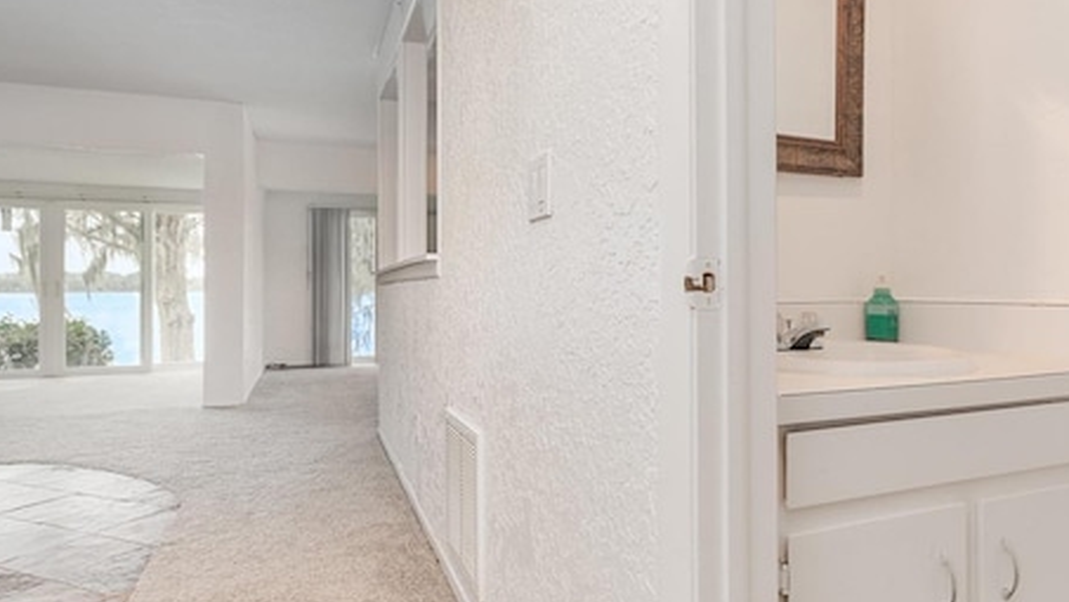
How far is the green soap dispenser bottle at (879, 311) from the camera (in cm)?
186.4
